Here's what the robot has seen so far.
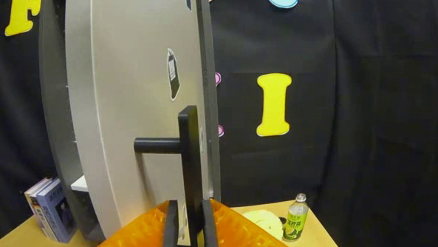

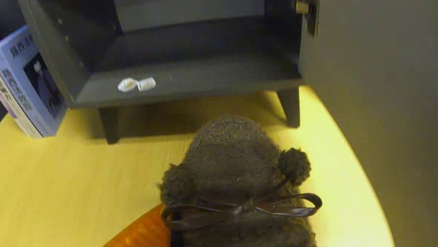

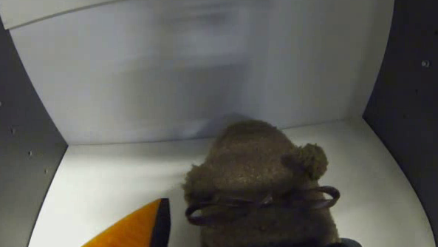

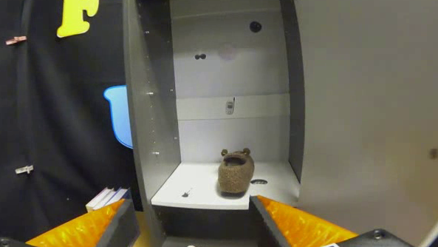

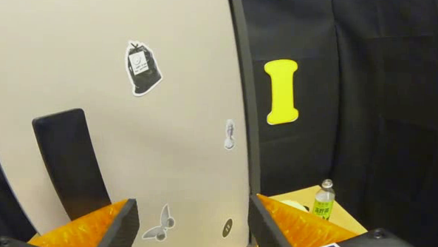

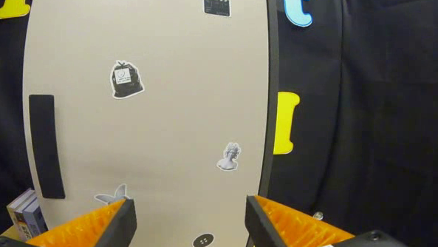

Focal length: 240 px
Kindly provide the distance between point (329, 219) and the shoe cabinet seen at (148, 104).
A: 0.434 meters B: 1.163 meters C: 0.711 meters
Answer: B
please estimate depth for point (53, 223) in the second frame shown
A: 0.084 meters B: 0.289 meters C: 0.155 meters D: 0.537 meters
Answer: B
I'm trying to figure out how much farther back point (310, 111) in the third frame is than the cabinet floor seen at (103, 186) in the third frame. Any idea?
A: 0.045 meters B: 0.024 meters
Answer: A
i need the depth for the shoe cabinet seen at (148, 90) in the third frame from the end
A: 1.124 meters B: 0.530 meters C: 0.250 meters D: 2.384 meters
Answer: B
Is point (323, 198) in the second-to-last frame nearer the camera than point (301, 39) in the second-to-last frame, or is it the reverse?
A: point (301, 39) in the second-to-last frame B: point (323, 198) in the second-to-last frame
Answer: B
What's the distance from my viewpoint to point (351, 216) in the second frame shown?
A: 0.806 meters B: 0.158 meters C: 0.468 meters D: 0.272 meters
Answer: D
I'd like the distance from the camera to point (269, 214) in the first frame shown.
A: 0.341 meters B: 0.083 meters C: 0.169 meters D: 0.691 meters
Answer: D
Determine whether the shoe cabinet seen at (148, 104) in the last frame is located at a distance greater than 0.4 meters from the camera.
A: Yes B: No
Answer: B
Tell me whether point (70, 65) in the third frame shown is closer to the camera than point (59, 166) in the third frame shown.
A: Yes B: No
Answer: A
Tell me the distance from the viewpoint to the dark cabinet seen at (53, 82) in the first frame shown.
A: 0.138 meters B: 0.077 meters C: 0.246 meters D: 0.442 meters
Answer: D
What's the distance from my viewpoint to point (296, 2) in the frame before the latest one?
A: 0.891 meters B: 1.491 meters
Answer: A
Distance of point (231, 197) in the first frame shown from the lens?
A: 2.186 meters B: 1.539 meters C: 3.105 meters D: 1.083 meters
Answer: D
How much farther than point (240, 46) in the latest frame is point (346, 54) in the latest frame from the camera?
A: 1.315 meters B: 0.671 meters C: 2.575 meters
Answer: B
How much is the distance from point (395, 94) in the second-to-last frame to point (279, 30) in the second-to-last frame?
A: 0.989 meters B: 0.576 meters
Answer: B
